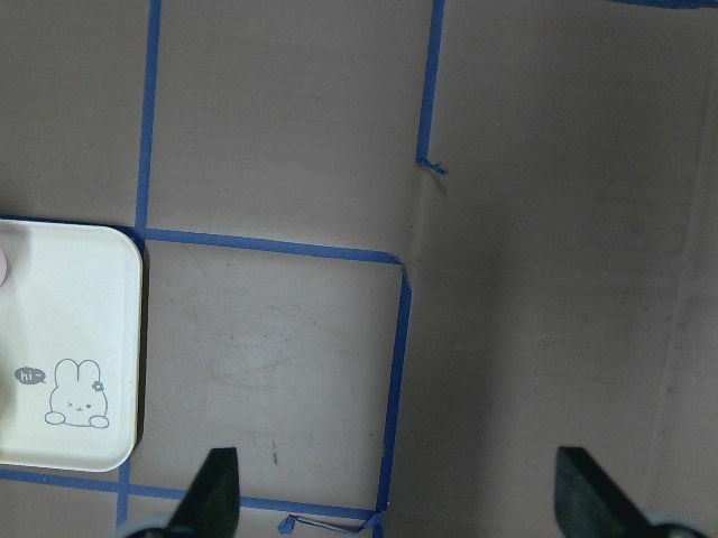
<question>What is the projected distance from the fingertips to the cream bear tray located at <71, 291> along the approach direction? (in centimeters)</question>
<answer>~30.8 centimeters.</answer>
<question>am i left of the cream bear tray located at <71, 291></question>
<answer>No.</answer>
